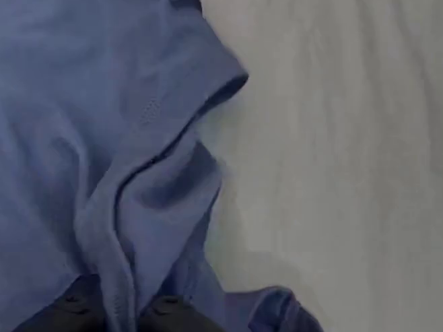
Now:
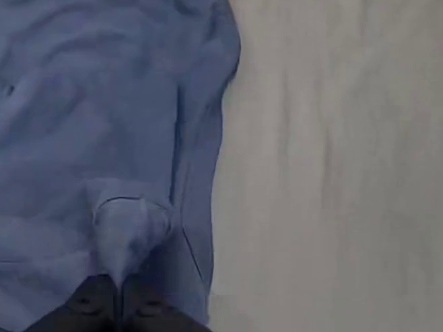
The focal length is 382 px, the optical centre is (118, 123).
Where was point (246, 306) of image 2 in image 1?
[350, 326]
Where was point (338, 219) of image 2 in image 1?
out of view
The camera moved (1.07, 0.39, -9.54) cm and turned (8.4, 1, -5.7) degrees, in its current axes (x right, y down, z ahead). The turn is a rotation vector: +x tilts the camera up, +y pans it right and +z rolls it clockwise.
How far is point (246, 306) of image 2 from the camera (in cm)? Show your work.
Same point in image 1: (350, 326)
Lens distortion: too large to triangulate
Depth ≈ 21.9 cm
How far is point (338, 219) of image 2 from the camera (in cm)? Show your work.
Same point in image 1: out of view, so can't triangulate
Depth ≈ 25.0 cm
